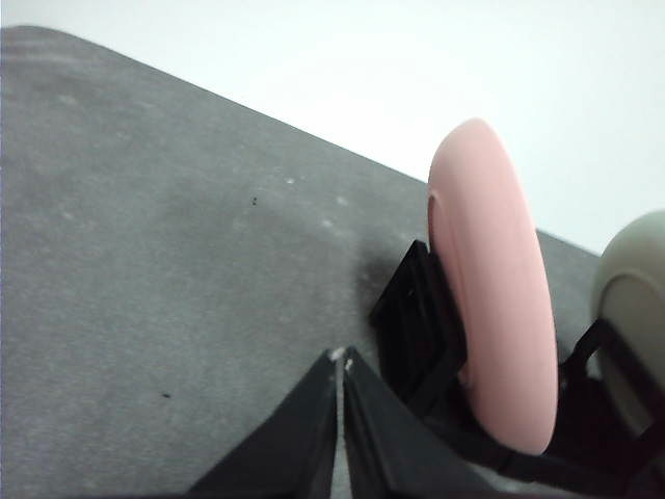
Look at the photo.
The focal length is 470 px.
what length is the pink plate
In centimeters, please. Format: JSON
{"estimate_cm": 17.5}

